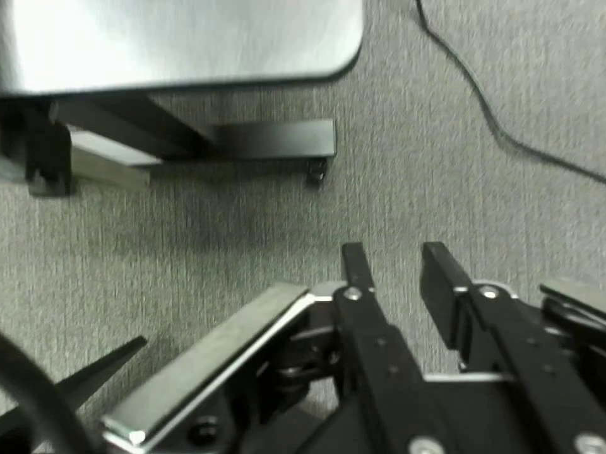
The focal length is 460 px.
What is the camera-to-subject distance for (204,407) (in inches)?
3.42

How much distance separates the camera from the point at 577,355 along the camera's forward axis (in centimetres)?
10.6

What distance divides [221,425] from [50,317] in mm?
981

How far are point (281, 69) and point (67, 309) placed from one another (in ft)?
2.861

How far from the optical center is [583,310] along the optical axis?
11.7cm

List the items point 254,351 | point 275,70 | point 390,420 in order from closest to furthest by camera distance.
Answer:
point 390,420, point 254,351, point 275,70

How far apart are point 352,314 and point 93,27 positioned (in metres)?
0.203

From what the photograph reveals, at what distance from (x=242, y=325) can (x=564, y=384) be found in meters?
0.069

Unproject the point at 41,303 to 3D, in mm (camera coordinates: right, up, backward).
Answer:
(-514, -152, -932)

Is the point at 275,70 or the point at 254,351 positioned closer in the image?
the point at 254,351

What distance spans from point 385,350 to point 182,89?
18.2cm

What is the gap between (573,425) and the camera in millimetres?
71

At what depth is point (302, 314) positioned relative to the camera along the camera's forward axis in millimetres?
116

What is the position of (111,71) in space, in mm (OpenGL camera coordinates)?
(-94, 77, -232)

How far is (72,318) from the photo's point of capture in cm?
92.9

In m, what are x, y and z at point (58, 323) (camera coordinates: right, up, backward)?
(-0.482, -0.190, -0.931)

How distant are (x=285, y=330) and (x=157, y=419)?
36 mm

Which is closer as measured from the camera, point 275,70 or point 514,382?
point 514,382

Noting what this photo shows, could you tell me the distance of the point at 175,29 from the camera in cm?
22.7

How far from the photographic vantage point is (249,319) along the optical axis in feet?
0.377

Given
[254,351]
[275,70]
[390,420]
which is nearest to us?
[390,420]

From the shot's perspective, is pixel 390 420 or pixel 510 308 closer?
pixel 390 420

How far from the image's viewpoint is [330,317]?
0.114 meters
